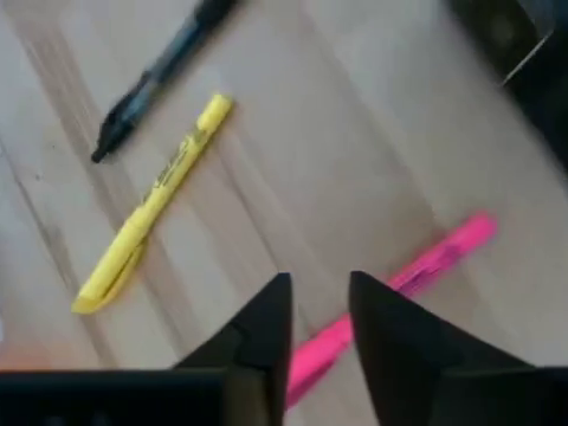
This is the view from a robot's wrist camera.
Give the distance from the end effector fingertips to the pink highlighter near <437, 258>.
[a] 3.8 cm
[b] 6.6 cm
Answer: b
